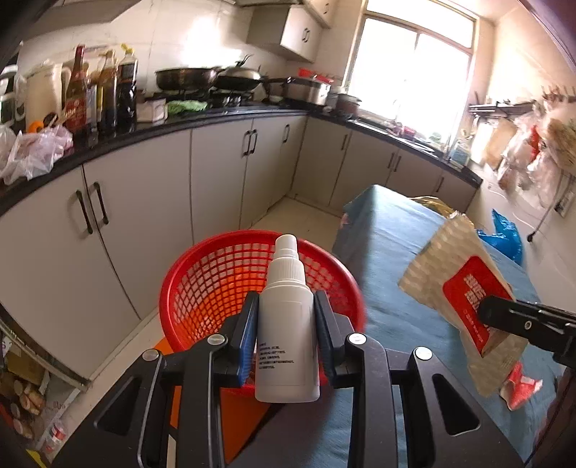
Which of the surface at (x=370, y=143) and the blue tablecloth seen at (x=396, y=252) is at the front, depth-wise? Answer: blue tablecloth seen at (x=396, y=252)
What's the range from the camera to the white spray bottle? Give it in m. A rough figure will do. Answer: 0.1
